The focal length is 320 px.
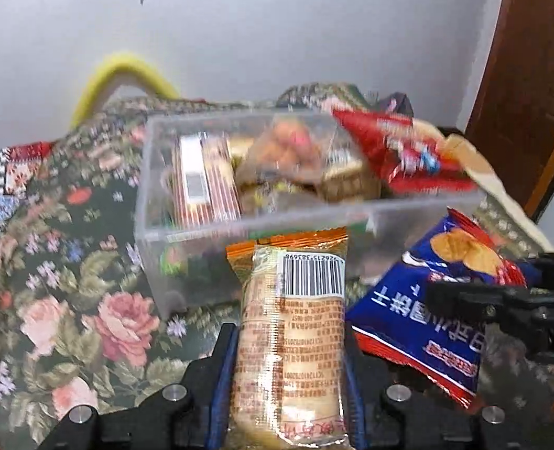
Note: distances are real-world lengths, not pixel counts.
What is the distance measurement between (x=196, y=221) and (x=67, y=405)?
0.474 feet

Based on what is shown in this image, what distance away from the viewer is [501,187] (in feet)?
1.294

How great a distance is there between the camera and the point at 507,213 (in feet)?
1.046

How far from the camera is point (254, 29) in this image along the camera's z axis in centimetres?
121.2

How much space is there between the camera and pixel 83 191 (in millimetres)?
292

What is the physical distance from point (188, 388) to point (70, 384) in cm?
14.8

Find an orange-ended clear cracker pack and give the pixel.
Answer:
(293, 330)

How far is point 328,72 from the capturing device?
1.478 metres

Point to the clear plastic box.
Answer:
[256,226]

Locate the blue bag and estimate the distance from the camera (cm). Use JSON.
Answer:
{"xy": [434, 320], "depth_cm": 15.1}

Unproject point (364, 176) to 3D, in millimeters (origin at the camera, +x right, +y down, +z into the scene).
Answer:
(72, -41, 261)

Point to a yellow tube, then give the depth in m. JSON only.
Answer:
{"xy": [120, 74], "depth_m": 1.115}

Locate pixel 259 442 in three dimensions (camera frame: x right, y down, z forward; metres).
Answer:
(-0.005, 0.060, 0.075)

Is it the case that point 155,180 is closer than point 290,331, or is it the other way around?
point 290,331

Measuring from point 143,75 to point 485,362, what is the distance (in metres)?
1.418

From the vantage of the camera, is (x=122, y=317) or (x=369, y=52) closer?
(x=122, y=317)

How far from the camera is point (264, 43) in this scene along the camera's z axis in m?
1.274

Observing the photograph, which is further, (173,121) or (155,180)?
(173,121)

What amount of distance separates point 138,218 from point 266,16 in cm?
136.9

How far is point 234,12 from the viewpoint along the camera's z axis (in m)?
1.135

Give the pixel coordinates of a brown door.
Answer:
[550,42]

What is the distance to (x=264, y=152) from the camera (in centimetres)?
22.6
